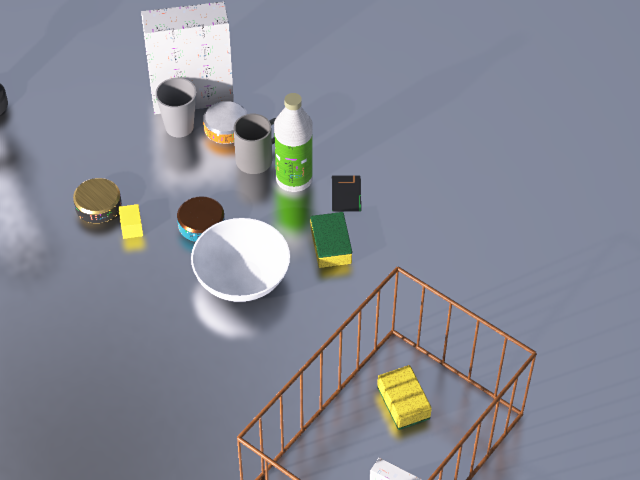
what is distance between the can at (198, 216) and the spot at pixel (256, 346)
About 0.28 m apart.

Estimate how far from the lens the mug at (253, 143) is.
About 2.66 m from the camera.

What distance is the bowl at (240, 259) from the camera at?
I'd estimate 2.60 m.

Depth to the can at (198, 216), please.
Around 2.62 m.

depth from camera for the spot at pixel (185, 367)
Looks like 2.47 m.

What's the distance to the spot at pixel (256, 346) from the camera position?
Roughly 2.50 m from the viewpoint.

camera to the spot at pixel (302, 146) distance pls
I'd say 2.61 m.

